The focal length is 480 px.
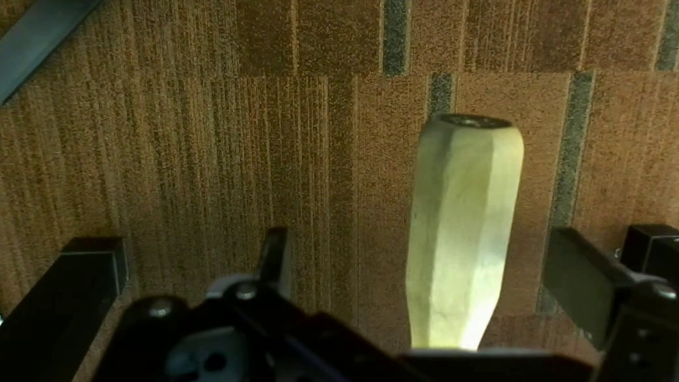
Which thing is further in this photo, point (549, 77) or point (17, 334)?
point (549, 77)

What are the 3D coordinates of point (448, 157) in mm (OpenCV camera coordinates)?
(34, -10, 149)

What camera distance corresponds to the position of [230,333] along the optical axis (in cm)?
11.1

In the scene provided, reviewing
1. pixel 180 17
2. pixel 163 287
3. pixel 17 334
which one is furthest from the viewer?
pixel 163 287

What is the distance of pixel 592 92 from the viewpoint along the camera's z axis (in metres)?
1.038

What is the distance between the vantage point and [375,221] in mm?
1070

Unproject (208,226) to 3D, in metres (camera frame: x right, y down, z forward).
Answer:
(-0.282, 0.077, 1.020)

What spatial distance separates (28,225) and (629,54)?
1299 millimetres

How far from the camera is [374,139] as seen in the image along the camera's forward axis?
1.004m

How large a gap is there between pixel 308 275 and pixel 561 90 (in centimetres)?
68.1

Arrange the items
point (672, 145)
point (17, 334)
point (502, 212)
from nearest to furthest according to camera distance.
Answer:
point (502, 212)
point (17, 334)
point (672, 145)

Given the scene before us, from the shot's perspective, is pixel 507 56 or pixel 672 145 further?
pixel 672 145

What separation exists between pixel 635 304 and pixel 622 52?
43.09 inches

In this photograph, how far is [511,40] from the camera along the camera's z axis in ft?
3.190

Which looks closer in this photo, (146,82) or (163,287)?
(146,82)

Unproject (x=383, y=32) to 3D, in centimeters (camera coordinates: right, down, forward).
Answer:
(8.6, -30.9, 93.2)

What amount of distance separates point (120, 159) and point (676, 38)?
1.180 metres

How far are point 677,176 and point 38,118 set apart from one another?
140.2 cm

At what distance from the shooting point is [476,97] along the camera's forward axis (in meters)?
1.003

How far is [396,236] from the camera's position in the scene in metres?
1.091

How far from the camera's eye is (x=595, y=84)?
40.67 inches

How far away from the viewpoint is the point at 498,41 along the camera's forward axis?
0.969 metres

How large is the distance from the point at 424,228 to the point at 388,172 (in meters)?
0.881
